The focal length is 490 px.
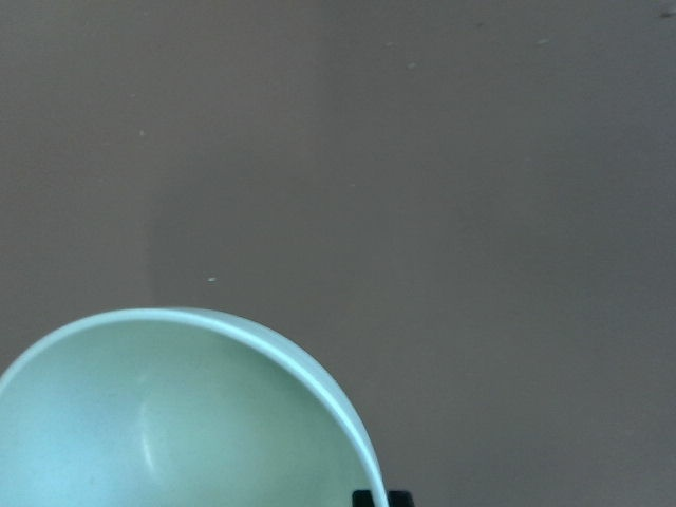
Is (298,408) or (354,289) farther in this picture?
(354,289)

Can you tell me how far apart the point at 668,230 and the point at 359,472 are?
0.16 metres

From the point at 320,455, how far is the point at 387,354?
74 millimetres

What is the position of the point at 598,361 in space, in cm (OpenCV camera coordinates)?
(11.7, 4.9, 21.8)

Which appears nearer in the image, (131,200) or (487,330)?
(487,330)

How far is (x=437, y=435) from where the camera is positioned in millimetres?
248

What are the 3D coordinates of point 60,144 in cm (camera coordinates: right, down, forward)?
(-17.9, -7.0, 31.5)

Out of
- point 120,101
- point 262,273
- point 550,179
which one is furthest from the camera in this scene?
point 120,101

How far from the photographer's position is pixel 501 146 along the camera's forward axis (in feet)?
0.73

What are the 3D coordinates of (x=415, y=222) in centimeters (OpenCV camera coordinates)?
(3.8, -1.5, 24.1)

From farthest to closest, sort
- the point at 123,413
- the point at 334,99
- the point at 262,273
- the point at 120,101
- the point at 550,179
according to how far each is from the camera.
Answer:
the point at 120,101
the point at 262,273
the point at 334,99
the point at 550,179
the point at 123,413

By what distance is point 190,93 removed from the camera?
0.28m

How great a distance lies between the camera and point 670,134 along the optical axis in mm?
200

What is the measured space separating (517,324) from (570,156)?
8.0cm

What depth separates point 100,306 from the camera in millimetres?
317

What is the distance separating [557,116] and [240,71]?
0.16 m

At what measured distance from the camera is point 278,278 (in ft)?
0.89

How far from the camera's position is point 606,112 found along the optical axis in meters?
0.21

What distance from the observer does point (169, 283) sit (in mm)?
295

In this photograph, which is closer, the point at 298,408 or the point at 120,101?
the point at 298,408

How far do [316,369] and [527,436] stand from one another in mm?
109

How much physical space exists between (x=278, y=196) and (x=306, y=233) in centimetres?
2.6

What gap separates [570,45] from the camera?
210 mm
